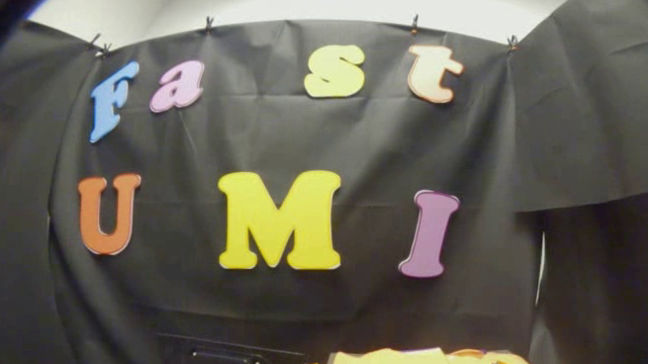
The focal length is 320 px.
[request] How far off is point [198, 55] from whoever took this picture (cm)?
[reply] about 105 cm
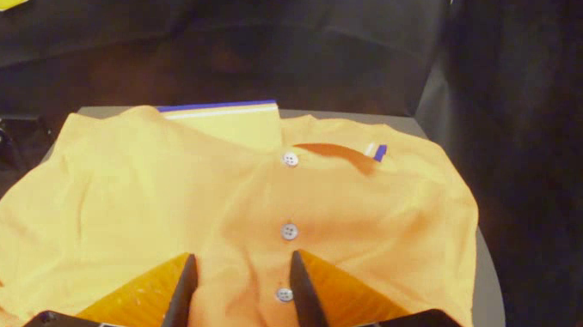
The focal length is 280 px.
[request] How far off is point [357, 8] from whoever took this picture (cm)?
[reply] about 47 cm
